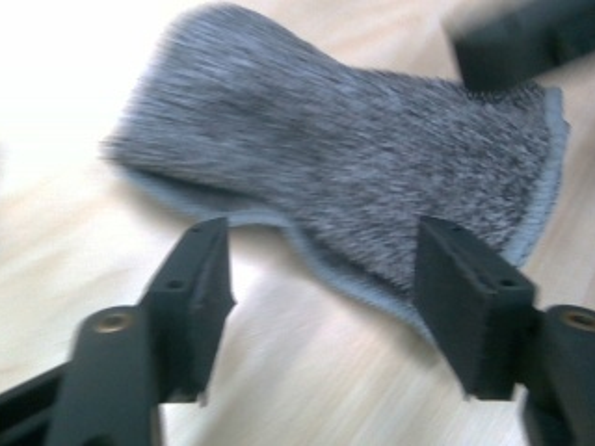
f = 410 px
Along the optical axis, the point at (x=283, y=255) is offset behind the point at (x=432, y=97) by 3.2 centimetres.
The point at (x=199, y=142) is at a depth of 11.4 centimetres.
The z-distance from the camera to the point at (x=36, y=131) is 15.8 centimetres.
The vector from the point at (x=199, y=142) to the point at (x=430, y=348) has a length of 10.2 centimetres.
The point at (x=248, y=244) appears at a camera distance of 14.8 centimetres.
